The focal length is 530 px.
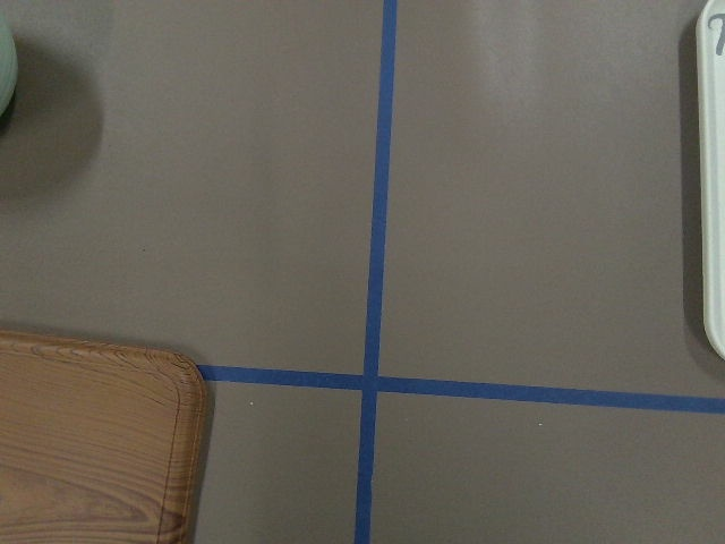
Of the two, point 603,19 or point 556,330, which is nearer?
point 556,330

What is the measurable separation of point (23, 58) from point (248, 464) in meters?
0.339

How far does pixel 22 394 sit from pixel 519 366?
1.079 feet

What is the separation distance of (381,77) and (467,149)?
0.265 feet

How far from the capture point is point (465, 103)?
0.373 m

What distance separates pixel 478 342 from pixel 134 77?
1.022 feet

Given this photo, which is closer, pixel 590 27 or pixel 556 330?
pixel 556 330

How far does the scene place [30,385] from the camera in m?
0.346

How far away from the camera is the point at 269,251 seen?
14.40 inches

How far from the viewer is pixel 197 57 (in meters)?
0.385

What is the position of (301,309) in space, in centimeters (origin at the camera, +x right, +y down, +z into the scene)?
(-4.2, 2.4, 36.0)

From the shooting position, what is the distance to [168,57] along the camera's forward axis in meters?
0.386

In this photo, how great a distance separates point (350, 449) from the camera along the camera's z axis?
348 millimetres

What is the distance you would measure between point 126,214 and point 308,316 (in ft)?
0.489

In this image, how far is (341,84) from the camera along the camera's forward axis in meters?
0.378

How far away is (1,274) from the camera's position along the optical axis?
370 mm

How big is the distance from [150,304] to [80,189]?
98 mm

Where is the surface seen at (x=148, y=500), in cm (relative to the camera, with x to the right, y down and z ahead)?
(-13.7, 14.4, 33.6)

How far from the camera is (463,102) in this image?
0.373m

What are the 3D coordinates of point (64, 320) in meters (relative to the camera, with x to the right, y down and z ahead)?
(-0.207, 0.031, 0.364)

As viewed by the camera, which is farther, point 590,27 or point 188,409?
point 590,27
